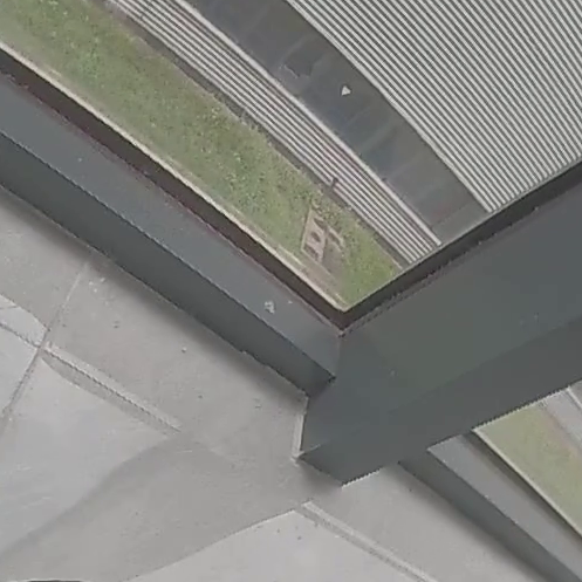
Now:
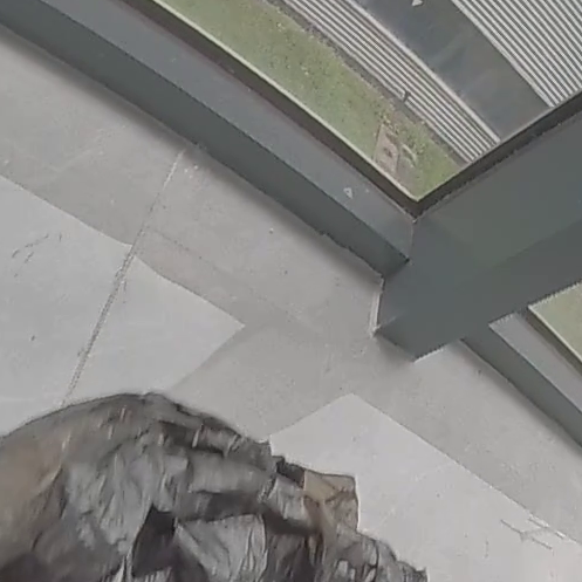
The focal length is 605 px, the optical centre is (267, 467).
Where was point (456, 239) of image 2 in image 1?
[387, 357]
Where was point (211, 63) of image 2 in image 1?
[123, 162]
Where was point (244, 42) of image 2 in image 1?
[160, 139]
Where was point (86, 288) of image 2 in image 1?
out of view
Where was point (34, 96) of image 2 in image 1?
out of view
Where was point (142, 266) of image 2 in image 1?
[35, 398]
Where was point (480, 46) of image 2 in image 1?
[415, 149]
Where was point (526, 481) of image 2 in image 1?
out of view
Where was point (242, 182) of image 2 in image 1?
[155, 294]
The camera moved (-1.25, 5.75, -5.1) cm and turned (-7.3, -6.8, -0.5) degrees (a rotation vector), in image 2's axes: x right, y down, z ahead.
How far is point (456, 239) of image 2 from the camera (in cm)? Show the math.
Same point in image 1: (387, 357)
Lens distortion: too large to triangulate
Depth ≈ 54.7 cm
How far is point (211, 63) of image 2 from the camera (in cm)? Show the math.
Same point in image 1: (123, 162)
Lens distortion: too large to triangulate
Depth ≈ 50.5 cm
